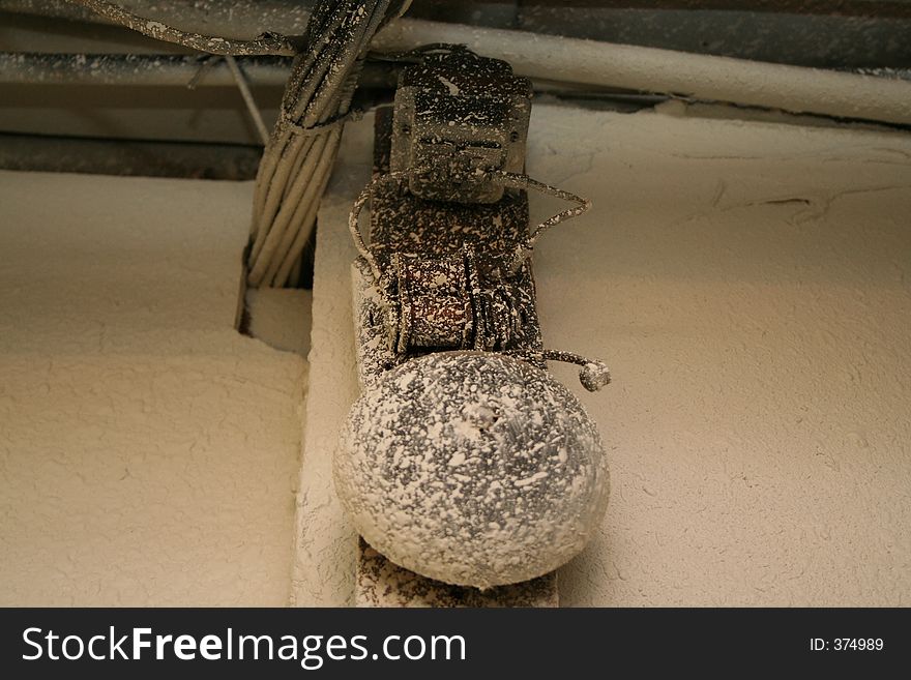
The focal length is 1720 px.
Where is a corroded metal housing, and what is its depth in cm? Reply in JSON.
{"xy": [460, 126], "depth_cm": 62.3}
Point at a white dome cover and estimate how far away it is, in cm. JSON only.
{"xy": [473, 470], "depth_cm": 53.2}
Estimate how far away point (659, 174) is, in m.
0.721
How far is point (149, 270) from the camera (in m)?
0.714
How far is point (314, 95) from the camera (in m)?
0.628
